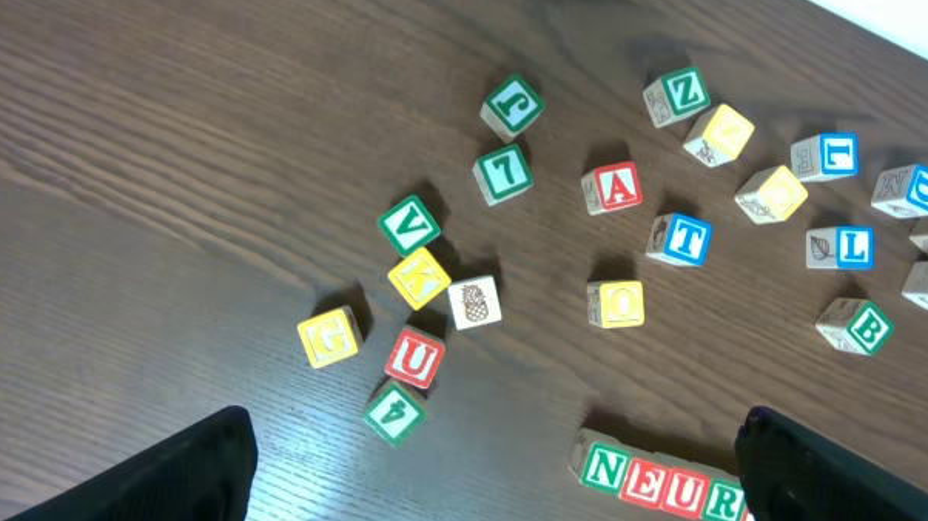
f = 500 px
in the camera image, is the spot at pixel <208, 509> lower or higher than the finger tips lower
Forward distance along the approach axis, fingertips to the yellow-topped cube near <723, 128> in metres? 0.285m
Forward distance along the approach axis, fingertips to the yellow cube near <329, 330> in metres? 0.190m
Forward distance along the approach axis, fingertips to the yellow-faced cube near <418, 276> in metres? 0.213m
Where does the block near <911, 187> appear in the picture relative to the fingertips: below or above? above
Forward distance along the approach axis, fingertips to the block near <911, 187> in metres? 0.284m
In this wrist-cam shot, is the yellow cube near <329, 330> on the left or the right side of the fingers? left
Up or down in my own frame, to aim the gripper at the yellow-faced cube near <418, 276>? down
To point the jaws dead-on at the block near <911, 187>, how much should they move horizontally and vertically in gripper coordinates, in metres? right: 0.311m / down: 0.041m
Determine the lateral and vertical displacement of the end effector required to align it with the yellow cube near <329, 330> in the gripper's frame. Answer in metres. left: 0.102m / down: 0.105m
